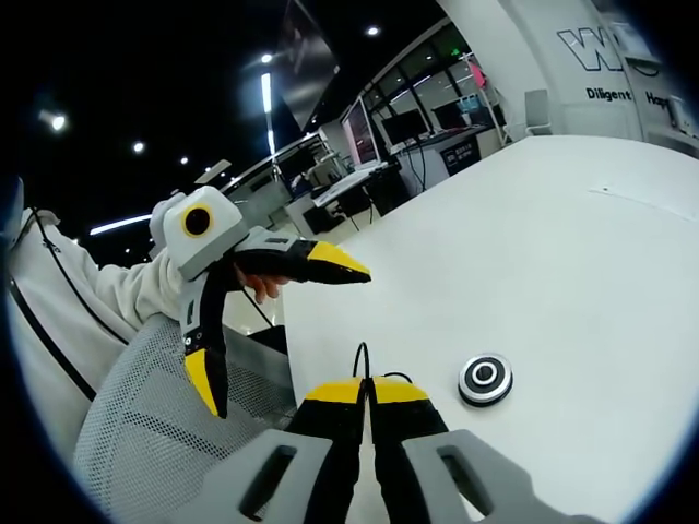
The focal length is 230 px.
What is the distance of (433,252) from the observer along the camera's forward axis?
1.152 feet

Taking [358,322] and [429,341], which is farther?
[358,322]

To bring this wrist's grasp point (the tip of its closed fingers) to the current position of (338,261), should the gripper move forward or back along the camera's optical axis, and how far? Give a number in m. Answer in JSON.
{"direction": "forward", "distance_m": 0.033}

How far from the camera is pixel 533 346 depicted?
147mm

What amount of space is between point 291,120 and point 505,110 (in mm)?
3909

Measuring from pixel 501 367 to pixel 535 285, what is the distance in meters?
0.12

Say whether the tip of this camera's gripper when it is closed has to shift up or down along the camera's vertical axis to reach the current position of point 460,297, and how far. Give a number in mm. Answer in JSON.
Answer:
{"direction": "up", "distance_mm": 29}

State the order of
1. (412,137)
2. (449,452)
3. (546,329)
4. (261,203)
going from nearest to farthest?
(449,452), (546,329), (412,137), (261,203)

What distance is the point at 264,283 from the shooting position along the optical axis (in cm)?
23.6

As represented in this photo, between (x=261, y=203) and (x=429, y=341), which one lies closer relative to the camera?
(x=429, y=341)

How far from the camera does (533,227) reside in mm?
266

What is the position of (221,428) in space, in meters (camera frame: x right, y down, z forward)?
(-0.158, 0.183, 0.181)

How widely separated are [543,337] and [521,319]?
32 millimetres

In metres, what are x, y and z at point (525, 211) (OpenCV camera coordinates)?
(0.280, -0.096, 0.309)

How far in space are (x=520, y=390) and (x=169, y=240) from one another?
0.992 ft

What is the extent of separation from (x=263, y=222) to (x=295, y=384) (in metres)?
5.07

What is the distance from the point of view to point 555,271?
0.19 meters

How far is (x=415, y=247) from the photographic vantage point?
39.2 centimetres

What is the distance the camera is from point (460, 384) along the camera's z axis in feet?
0.47

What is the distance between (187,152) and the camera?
2827 mm

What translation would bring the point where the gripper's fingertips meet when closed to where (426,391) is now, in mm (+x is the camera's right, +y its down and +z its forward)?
(53, 43, 47)

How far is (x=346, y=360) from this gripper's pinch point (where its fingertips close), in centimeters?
13.2

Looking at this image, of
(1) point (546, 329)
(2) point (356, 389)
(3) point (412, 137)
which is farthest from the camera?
(3) point (412, 137)

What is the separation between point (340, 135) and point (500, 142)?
3.52 m

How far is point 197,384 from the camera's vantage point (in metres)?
0.10

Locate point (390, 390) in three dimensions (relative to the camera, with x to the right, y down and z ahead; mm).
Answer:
(13, 52, 88)
